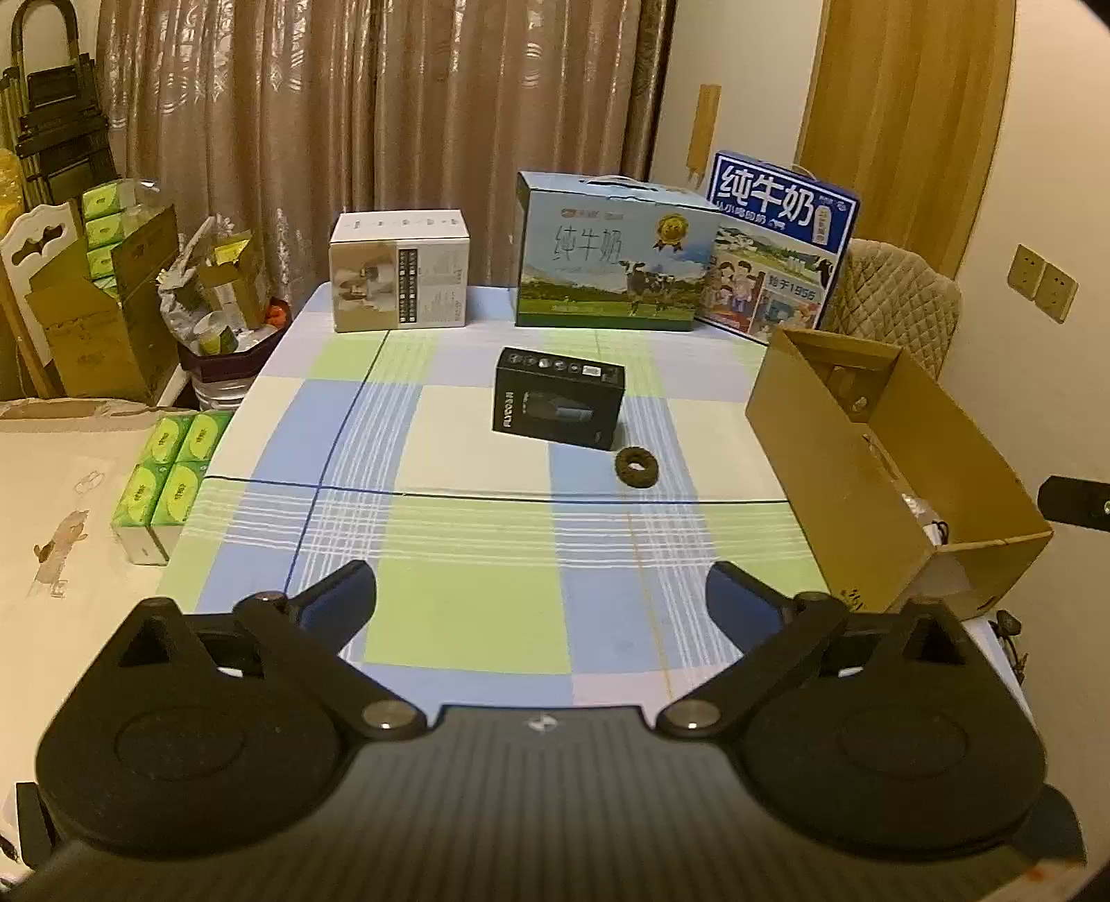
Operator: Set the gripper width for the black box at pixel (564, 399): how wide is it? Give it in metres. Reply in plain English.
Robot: Something like 0.089m.
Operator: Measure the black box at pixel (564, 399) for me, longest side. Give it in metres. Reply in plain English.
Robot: 0.125m, roughly.
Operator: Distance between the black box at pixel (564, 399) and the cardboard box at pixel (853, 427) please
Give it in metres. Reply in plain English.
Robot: Looks like 0.278m.
